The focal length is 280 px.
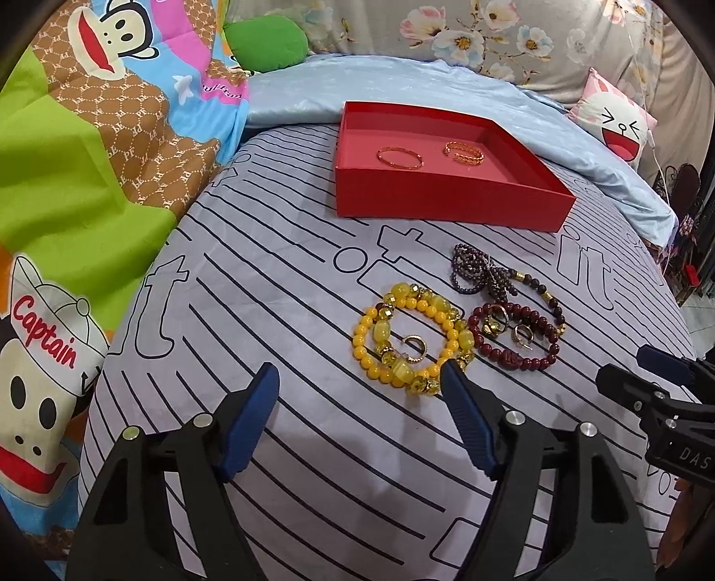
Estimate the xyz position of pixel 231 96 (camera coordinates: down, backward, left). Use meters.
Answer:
(-0.376, -0.391, 0.245)

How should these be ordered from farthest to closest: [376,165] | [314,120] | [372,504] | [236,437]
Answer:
[314,120] > [376,165] > [372,504] > [236,437]

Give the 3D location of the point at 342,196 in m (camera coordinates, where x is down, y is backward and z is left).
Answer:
(-0.077, -0.215, 0.012)

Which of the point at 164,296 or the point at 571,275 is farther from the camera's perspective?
the point at 571,275

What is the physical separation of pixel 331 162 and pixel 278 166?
0.064 metres

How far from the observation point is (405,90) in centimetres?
46.0

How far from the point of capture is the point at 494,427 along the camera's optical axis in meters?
0.069

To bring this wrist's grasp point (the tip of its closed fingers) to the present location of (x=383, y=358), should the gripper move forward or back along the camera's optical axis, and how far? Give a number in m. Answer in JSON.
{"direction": "forward", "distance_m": 0.020}

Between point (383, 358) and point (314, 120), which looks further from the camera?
point (314, 120)

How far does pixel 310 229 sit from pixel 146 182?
22.3cm

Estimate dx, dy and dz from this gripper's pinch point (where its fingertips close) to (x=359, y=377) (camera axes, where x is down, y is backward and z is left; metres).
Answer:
(0.015, -0.021, -0.001)

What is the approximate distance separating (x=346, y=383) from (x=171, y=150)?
36.2 cm

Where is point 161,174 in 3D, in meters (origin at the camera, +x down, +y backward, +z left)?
(-0.143, -0.251, 0.241)

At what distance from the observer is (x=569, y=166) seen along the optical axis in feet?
1.222

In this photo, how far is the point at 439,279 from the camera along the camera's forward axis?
0.642ft

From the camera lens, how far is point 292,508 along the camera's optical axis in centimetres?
10.3

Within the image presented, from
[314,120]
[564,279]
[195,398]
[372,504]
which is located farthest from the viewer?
[314,120]

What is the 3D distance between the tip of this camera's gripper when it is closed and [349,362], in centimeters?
2.7

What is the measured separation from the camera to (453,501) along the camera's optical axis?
0.106 metres

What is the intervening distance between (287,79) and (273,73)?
190 millimetres

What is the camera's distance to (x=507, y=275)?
0.626 feet

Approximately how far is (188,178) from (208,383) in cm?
24.8

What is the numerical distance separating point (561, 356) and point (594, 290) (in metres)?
0.103

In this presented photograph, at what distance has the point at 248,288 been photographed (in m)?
0.184

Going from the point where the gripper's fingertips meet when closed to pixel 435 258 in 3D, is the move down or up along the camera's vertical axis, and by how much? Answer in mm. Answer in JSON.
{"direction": "up", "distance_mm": 60}

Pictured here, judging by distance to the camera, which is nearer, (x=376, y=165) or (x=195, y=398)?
(x=195, y=398)

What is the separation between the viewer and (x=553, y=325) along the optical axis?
6.82 inches
